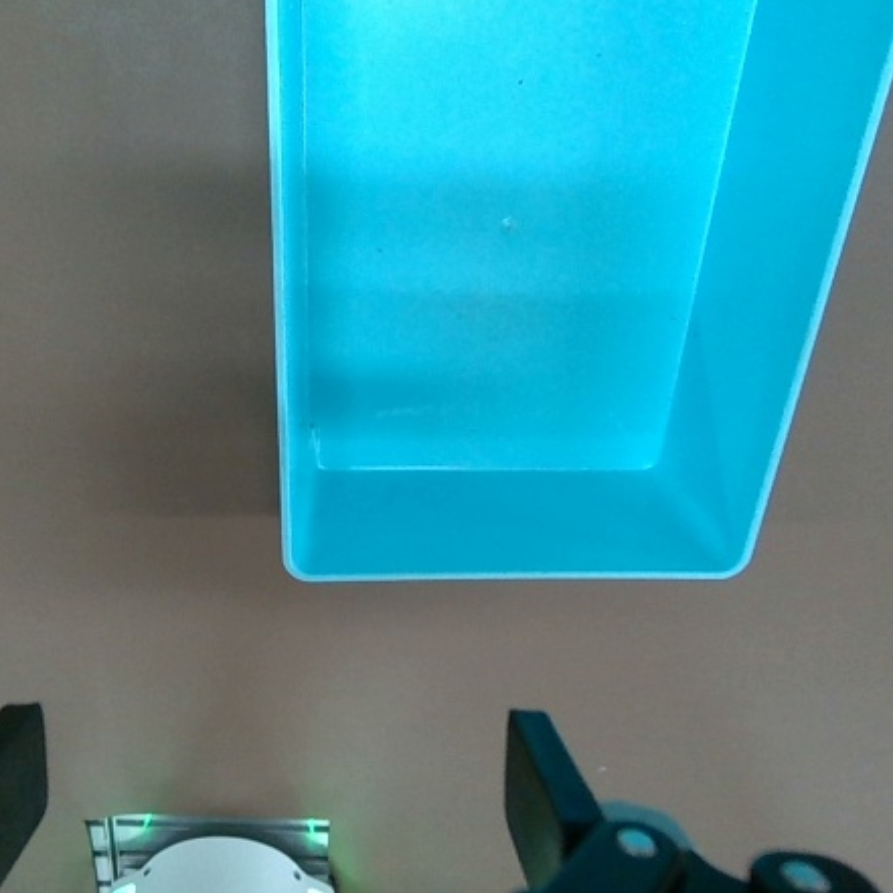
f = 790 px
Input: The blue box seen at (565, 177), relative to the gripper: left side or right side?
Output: right
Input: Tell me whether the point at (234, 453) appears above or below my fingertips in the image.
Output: above
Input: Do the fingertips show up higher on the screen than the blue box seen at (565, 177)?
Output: no
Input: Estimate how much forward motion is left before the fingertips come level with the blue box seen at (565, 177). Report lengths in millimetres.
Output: 264
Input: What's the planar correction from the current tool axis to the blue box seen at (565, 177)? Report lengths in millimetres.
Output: 134 right, 170 up
